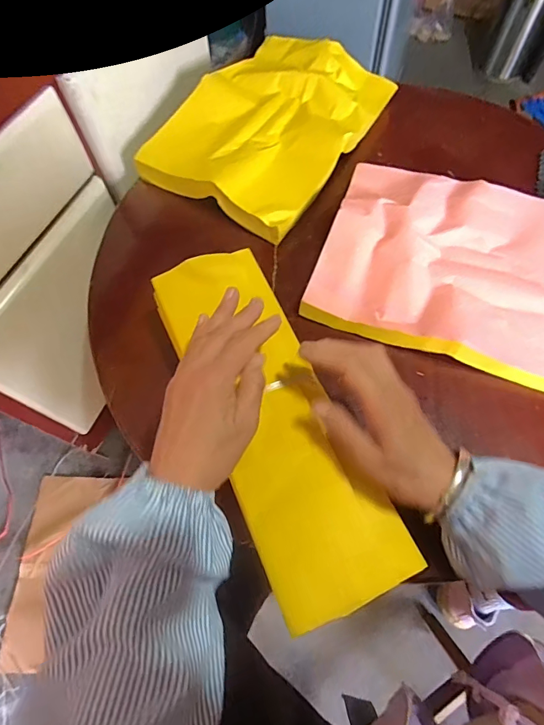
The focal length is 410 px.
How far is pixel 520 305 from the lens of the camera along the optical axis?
1.575 ft

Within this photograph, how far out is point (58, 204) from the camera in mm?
562

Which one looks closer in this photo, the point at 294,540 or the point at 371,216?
the point at 294,540

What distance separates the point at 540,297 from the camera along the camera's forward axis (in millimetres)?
483

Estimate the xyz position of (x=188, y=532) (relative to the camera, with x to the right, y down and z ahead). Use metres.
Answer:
(-0.058, 0.117, 0.279)

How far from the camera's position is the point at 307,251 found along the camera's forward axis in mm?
557

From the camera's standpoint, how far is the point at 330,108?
605 millimetres

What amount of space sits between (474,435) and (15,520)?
0.944 meters

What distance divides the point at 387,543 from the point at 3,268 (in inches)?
21.68

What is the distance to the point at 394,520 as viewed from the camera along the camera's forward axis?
33.8 cm

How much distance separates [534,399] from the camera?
45.5 centimetres

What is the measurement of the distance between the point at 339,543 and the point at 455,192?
477 mm

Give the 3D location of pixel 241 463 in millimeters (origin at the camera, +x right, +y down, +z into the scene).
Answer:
(-27, 92, 369)

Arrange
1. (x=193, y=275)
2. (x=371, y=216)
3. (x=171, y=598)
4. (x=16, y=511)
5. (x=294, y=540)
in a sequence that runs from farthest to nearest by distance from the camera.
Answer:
(x=16, y=511) → (x=371, y=216) → (x=193, y=275) → (x=294, y=540) → (x=171, y=598)

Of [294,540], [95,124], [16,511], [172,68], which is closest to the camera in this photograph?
[294,540]

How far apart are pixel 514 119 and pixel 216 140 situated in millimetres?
466

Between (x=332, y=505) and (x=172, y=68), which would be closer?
(x=332, y=505)

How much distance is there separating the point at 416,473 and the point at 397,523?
0.062 m

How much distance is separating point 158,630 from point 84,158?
59.4 cm

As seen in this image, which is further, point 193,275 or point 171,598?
point 193,275

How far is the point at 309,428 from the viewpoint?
1.219ft

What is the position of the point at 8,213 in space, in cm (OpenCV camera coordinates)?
(-32.3, -18.3, 49.6)

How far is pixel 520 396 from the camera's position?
0.457 metres
